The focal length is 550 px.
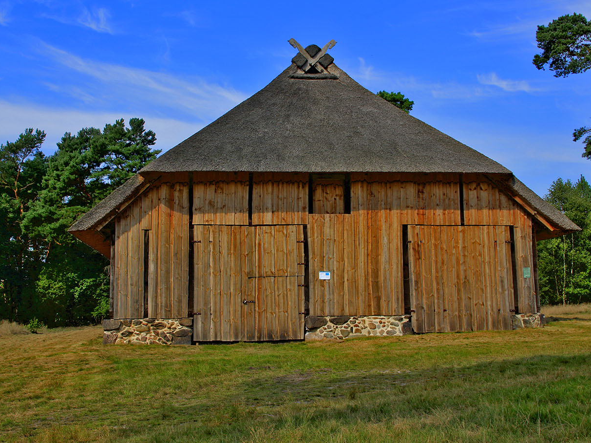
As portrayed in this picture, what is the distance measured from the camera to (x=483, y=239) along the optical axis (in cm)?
1586

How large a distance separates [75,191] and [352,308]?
2417 cm

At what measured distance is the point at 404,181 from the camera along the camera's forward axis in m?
15.7

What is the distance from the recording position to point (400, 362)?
11.1 meters

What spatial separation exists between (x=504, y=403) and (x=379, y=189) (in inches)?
401

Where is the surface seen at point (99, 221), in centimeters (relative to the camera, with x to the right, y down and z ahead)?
(-523, -1, 1469)

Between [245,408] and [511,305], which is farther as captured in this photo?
[511,305]

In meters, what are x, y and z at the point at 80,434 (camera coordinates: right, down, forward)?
(-2.32, 2.29, 5.92)

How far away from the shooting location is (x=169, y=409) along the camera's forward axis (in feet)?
24.3

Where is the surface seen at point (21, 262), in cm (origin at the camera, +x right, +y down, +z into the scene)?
(-1791, 265, 3588)

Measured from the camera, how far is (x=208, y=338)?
48.7 ft

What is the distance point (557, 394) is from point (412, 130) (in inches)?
465

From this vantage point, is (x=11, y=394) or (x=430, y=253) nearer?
(x=11, y=394)

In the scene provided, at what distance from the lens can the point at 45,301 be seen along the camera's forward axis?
31144mm

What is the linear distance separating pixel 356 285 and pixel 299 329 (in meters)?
1.99

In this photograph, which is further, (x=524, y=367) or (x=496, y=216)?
(x=496, y=216)

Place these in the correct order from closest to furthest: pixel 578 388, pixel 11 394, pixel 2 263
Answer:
pixel 578 388, pixel 11 394, pixel 2 263

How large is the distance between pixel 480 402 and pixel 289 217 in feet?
31.8

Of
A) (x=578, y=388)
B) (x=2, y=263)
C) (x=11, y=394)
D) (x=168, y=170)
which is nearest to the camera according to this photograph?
(x=578, y=388)

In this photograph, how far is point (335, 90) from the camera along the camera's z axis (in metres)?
18.8

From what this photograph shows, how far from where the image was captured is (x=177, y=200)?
596 inches

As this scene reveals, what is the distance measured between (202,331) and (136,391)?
19.7 ft

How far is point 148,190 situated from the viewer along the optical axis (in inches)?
595
